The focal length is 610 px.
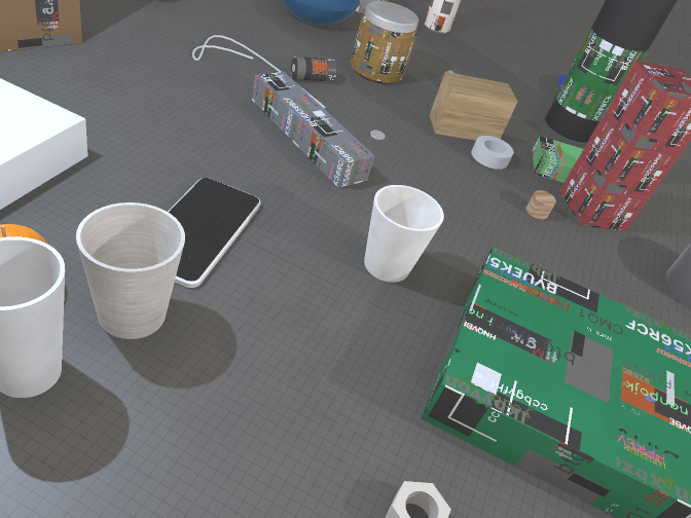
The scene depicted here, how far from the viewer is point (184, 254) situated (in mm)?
581

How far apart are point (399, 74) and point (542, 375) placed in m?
0.60

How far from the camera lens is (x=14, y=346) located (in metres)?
0.40

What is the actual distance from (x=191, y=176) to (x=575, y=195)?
1.624ft

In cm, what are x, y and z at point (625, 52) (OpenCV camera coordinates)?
(40.2, -29.6, 87.6)

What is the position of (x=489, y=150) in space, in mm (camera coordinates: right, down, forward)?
(201, -151, 847)

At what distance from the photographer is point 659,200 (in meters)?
0.89

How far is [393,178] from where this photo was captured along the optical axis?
775mm

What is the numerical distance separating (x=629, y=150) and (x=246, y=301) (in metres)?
0.48

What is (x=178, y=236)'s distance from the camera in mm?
486

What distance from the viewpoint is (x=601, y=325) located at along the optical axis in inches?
22.78

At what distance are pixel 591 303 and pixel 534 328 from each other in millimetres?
86

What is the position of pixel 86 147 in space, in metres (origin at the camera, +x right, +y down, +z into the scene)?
(-0.280, -0.121, 0.657)

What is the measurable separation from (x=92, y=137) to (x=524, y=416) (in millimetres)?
548

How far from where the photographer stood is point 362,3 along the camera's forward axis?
115.0cm

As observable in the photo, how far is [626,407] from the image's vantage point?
51.0 cm

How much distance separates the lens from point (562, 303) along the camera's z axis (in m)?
0.59
